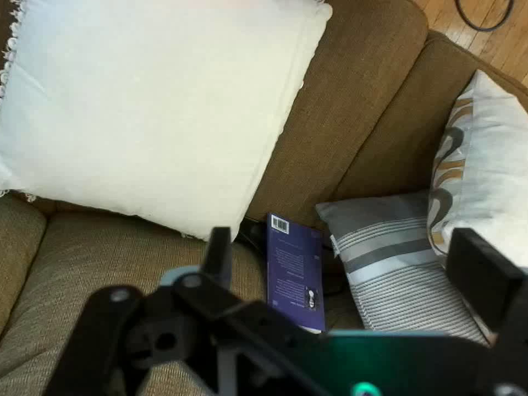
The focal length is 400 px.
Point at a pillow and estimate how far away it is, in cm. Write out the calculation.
Position in the image: (148, 110)
Edges: (3, 68), (284, 124)
Size in pixels = √((284 − 3)² + (124 − 68)²) = 287 px
Actual size ≈ 42.8 cm
Distance = focal length × actual size / size in pixels = 400 × 42.8 / 287 = 59.7 cm
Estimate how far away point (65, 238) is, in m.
0.743
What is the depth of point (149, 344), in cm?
11.2
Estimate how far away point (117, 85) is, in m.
0.594
